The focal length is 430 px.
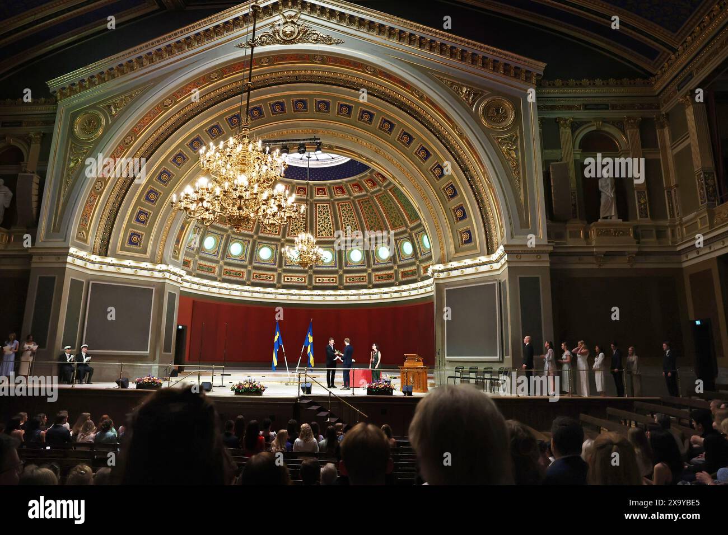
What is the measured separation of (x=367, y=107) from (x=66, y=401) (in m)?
13.3

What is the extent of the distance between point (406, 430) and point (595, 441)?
31.2 ft

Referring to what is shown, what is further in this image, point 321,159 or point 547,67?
point 321,159

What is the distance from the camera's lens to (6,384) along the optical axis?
38.0 feet

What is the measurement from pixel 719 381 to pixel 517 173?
792cm

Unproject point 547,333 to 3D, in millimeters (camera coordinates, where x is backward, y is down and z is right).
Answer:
(-12938, 1958, 5456)

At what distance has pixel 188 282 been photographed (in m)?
20.2

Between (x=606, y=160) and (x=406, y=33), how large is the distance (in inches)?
307

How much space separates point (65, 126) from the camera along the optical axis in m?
14.9

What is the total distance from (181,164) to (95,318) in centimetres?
634

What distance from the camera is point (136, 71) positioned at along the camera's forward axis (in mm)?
15047

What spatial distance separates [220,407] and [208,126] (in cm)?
1046

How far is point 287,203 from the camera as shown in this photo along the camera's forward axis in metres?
11.4

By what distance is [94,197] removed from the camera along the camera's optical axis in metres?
15.1

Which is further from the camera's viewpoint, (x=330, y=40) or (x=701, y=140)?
(x=330, y=40)

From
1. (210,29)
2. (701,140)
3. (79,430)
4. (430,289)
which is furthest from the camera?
(430,289)

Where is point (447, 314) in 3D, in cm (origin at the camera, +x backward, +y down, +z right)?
(-1540, 168, 294)

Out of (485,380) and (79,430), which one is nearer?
(79,430)

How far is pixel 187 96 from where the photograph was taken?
1547 centimetres

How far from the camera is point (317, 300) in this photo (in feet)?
77.8

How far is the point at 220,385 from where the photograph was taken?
14.9 meters

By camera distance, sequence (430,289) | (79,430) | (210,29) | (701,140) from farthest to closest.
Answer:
(430,289) → (210,29) → (701,140) → (79,430)

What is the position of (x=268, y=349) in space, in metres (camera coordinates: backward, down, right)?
(-23.14, 4.37, -5.08)
